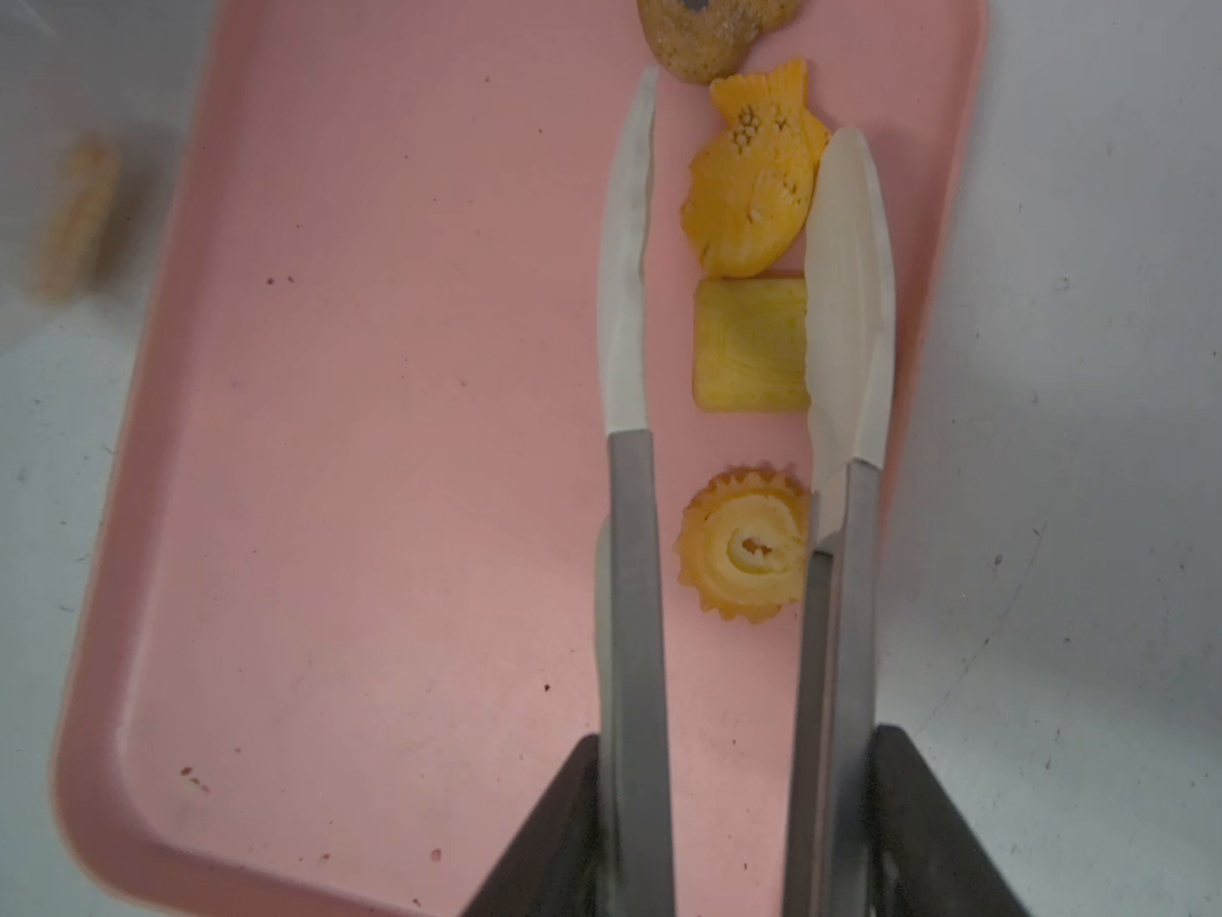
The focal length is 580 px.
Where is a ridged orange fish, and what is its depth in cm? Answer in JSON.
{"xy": [750, 185], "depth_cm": 16.0}
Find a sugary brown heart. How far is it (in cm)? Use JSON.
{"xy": [740, 21], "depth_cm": 16.9}
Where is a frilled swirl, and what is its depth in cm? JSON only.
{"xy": [740, 553], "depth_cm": 16.1}
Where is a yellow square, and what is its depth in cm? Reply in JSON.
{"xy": [750, 345], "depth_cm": 16.0}
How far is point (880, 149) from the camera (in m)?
0.171
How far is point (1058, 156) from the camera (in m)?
0.176
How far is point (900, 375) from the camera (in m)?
0.166
